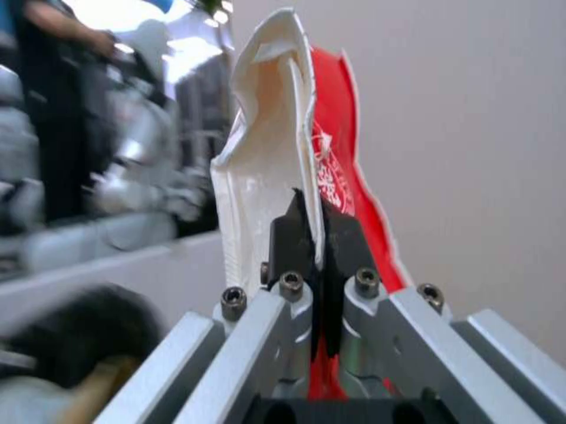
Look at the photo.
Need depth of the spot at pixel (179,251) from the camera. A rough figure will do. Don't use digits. seventy-six centimetres
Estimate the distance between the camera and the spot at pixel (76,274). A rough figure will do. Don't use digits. sixty-two centimetres
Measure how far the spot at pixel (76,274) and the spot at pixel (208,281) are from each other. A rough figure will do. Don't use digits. thirty-one centimetres
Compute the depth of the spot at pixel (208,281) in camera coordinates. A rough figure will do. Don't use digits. eighty-two centimetres
